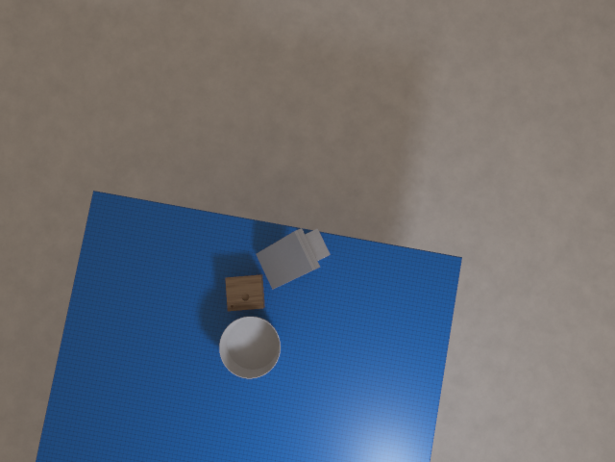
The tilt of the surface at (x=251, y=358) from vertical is 90 deg.
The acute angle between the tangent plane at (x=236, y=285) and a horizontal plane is 0 deg.
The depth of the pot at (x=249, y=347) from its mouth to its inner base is 6 cm.
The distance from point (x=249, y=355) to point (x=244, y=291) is 15 cm.
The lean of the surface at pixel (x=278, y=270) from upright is 41 deg.
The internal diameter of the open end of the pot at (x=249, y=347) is 12 cm.
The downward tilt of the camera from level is 86 deg.
